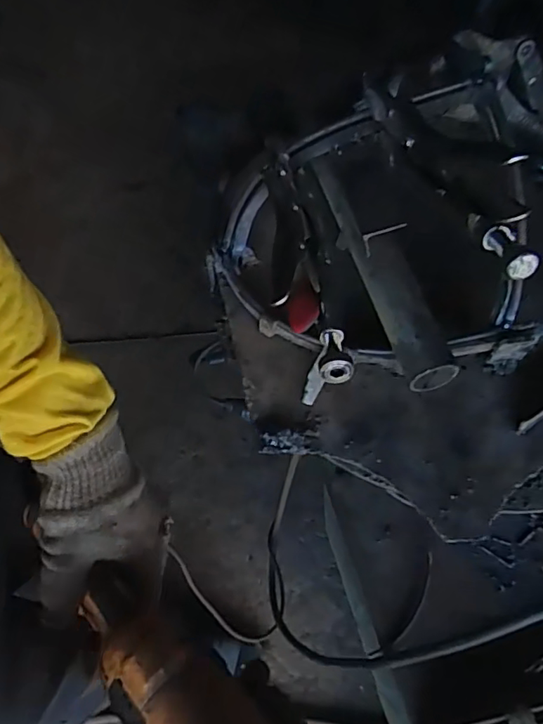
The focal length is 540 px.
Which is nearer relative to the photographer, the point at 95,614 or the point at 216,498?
the point at 95,614

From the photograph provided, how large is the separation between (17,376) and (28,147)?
5.757ft

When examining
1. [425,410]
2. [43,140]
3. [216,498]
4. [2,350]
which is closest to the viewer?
[2,350]

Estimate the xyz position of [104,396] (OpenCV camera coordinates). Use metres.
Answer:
(-0.118, 0.024, 0.384)

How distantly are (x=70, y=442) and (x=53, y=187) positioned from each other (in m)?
1.599

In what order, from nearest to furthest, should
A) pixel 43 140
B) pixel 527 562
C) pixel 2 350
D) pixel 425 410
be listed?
pixel 2 350 → pixel 425 410 → pixel 527 562 → pixel 43 140

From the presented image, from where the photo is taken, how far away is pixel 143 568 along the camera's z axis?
0.392 m

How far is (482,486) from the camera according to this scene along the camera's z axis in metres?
0.341

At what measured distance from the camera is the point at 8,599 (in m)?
0.556

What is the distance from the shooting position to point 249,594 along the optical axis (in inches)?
42.94

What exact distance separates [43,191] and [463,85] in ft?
5.501

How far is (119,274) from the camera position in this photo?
160.4cm

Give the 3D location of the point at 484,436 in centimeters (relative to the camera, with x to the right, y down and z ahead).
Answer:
(14.1, 4.9, 35.8)

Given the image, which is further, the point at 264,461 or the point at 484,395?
the point at 264,461

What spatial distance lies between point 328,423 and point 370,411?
0.030m

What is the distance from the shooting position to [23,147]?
1791 millimetres

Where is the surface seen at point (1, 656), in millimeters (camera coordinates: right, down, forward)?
(-259, 283, 530)

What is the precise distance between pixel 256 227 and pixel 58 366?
20.5 centimetres

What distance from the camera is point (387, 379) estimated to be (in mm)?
378

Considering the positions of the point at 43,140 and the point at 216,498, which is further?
the point at 43,140

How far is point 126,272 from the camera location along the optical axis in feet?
5.247

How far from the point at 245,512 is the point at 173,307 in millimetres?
674

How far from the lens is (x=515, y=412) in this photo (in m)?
0.364
